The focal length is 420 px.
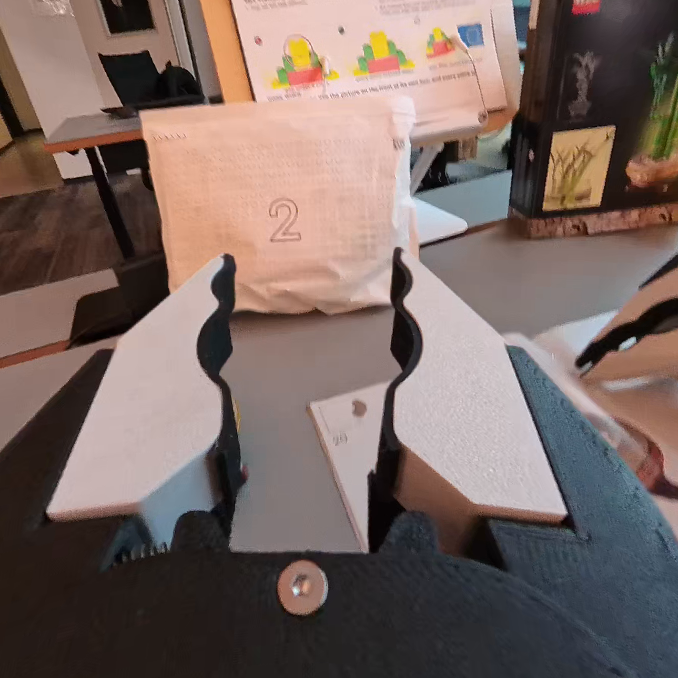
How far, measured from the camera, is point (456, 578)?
0.181ft

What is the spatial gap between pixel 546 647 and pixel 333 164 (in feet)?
1.24

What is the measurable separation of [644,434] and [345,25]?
16.80 inches

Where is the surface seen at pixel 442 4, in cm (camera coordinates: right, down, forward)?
(10.9, -35.5, 41.7)

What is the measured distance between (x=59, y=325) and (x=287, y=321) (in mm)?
251

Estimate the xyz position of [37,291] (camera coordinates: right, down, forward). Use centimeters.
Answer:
(-38.0, -6.2, 50.7)

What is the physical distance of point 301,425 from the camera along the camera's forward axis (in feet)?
1.01

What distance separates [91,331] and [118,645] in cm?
44.2

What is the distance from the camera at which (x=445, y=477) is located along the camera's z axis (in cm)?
7.0

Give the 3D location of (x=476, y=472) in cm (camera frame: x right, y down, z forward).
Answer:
(2.1, 2.0, 7.1)

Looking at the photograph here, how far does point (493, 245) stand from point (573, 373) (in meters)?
0.22

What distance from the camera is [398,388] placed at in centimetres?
8.4

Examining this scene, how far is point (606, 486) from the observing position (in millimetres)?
70

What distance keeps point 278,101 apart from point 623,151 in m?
0.37

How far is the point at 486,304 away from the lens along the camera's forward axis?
410 mm

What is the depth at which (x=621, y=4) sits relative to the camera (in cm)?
37.5

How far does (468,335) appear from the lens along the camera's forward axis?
0.320 ft

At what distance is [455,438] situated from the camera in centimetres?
7.6
